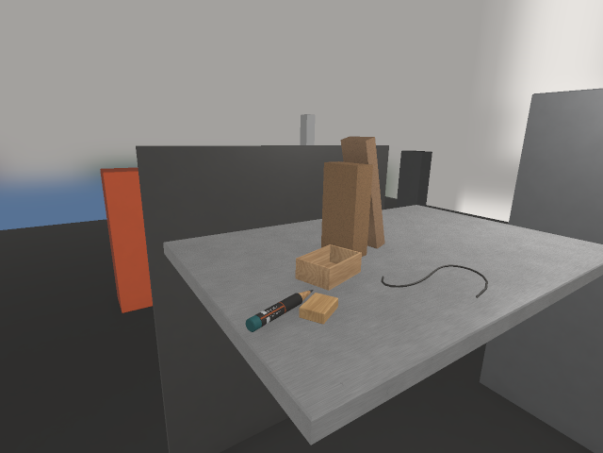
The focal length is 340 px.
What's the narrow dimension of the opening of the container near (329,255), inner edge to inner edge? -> 6.3 centimeters.
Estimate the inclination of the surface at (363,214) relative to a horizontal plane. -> 90°.
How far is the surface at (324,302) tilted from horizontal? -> 0°.
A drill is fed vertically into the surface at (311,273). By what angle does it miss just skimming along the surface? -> 0°.
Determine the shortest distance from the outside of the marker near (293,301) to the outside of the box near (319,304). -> 1.1 centimeters.
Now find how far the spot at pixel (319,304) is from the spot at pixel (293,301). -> 3.8 centimeters.
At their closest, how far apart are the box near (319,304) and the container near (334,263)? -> 4.5 centimeters.
